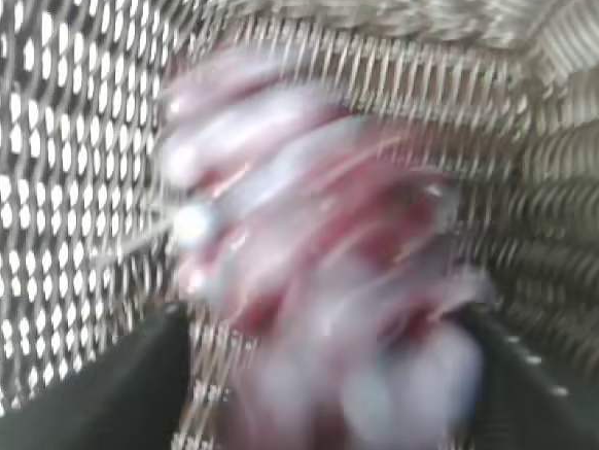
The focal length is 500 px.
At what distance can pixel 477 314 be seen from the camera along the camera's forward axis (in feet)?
0.36

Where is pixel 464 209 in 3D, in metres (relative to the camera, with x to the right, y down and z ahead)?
(0.066, -0.006, 0.200)

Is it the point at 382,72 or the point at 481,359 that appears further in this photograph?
the point at 382,72

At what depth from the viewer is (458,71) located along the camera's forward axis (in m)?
0.20

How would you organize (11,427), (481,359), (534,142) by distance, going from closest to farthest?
(11,427) < (481,359) < (534,142)

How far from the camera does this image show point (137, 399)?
0.09m

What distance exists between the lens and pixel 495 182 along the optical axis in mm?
197

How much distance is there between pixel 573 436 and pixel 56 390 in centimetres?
7.7

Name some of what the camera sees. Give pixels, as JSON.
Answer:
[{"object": "grape", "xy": [320, 273]}]

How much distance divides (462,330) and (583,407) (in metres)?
0.04

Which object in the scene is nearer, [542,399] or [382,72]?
[542,399]

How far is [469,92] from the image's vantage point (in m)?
0.20

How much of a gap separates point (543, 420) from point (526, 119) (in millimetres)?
148

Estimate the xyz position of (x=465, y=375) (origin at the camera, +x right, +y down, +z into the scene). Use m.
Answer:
(0.033, 0.029, 0.100)

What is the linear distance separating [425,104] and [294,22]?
6.7cm

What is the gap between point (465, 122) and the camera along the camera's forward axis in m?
0.20

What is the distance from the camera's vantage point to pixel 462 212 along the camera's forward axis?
20.0 cm

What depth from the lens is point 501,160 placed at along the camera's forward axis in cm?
19.7
